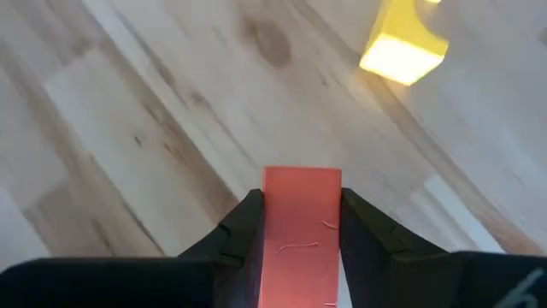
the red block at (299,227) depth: 10 centimetres
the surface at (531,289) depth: 4 centimetres
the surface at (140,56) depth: 15 centimetres
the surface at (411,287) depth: 6 centimetres
